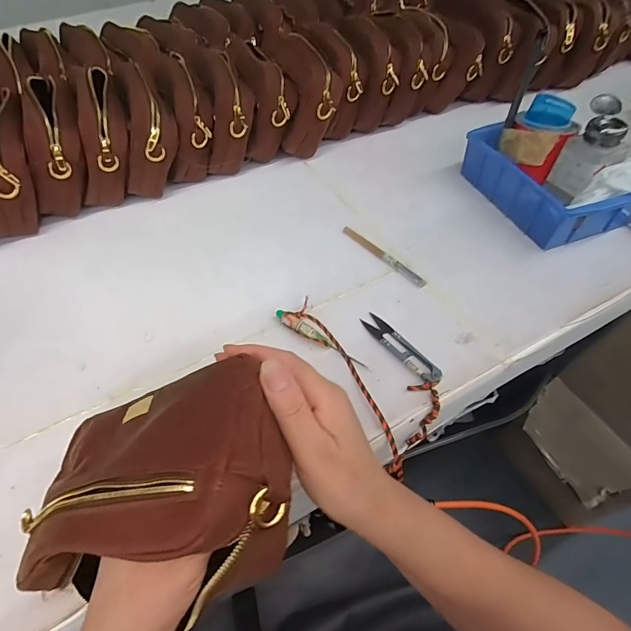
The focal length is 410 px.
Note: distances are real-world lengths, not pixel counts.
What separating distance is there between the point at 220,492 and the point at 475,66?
75.5cm

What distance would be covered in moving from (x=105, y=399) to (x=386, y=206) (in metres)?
0.477

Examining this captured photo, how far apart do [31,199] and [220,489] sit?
1.612ft

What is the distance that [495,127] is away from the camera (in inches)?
21.18

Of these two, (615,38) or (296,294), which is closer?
(296,294)

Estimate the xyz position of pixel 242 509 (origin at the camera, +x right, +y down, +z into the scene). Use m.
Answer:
(-0.035, 0.094, 0.196)

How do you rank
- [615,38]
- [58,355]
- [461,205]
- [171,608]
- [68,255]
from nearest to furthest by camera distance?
[171,608] < [58,355] < [68,255] < [461,205] < [615,38]

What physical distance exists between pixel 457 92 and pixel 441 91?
30mm

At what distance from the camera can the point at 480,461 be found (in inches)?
47.43

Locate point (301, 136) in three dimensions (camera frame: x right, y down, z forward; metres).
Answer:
(-0.020, -0.262, 0.594)

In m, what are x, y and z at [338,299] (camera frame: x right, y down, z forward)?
(0.026, -0.018, 0.450)

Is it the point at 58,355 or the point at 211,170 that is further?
the point at 211,170

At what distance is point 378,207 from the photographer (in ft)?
2.128

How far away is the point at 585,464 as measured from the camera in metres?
0.783

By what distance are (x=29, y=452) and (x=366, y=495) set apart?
30.4cm

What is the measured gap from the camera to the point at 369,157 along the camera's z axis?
0.665 meters

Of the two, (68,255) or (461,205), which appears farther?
(461,205)

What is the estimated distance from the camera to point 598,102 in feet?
1.622

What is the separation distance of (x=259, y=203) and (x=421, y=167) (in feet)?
0.872

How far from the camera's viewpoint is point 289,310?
0.437 metres

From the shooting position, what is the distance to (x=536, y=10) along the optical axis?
2.212ft

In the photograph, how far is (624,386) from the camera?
707 mm

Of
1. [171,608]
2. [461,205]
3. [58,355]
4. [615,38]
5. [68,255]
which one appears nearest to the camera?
[171,608]
